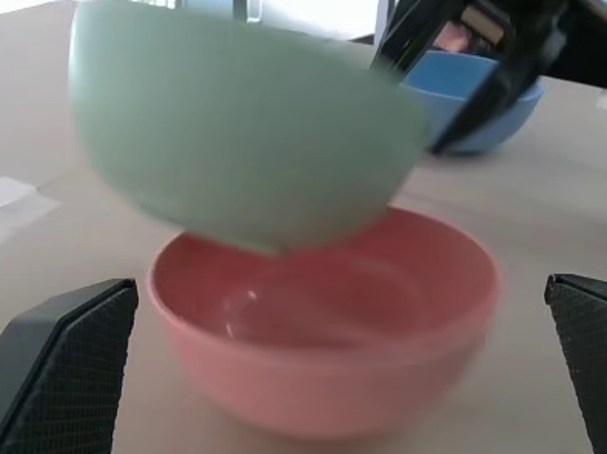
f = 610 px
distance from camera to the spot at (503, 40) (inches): 10
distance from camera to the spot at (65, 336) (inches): 3
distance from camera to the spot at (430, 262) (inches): 10
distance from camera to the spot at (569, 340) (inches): 4
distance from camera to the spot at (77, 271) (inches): 13
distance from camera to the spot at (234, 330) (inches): 10
